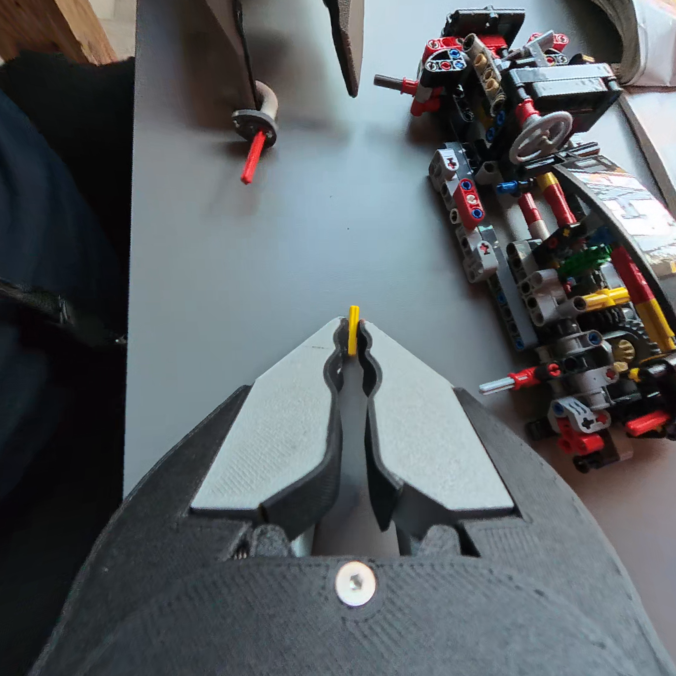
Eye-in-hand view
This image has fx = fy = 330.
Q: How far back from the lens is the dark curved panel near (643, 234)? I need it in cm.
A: Depth: 12 centimeters.
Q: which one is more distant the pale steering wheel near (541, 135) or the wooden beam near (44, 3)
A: My answer is the wooden beam.
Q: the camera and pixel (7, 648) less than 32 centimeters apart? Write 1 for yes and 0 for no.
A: 1
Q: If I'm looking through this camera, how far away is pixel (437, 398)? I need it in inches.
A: Somewhere near 4 inches.
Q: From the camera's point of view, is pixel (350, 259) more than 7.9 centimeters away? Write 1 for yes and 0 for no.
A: 1
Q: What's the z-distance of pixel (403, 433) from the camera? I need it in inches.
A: It's about 3 inches away.
